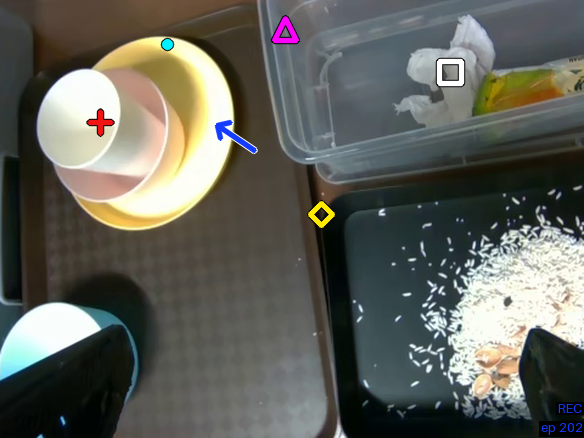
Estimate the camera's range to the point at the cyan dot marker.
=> 0.383 metres
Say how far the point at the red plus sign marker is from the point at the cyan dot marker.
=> 0.123 metres
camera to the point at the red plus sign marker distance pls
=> 0.308 metres
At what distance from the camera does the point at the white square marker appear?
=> 0.280 metres
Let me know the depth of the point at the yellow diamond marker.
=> 0.334 metres
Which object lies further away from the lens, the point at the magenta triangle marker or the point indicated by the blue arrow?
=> The point indicated by the blue arrow
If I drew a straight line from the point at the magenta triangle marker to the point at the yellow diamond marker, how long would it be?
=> 0.145 metres
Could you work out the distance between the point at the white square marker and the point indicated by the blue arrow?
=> 0.205 metres
